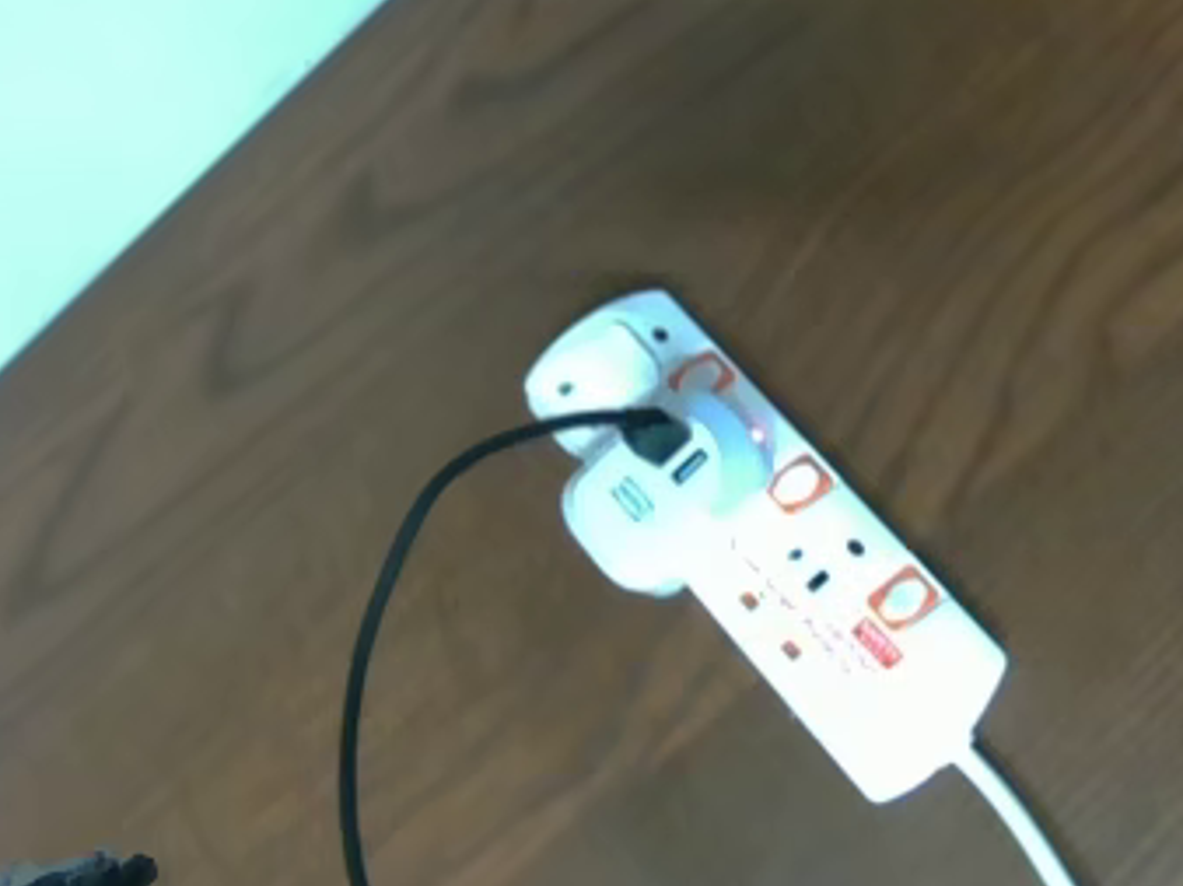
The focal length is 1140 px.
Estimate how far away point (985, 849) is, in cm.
38.4
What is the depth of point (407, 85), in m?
0.52
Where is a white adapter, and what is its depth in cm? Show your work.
Position in the image: (719, 509)
Endpoints: (553, 345), (952, 762)
Size in the image = √((952 − 553)² + (762 − 345)²) = 577 px
Physical size ≈ 20.8 cm
Distance = focal length × physical size ÷ size in the image = 1140 × 20.8 ÷ 577 = 41.1 cm
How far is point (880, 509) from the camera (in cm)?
41.8
